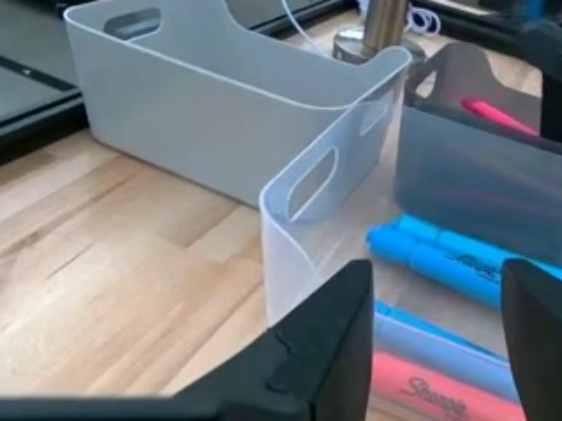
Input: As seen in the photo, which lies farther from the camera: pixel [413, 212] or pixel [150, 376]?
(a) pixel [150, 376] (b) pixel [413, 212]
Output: b
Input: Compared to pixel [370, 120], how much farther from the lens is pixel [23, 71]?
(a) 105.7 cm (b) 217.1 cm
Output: b
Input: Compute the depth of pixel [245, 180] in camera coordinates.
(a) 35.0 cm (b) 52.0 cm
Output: a
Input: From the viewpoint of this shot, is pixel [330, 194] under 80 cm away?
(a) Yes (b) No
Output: a
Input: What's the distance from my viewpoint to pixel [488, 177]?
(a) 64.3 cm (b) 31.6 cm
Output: b
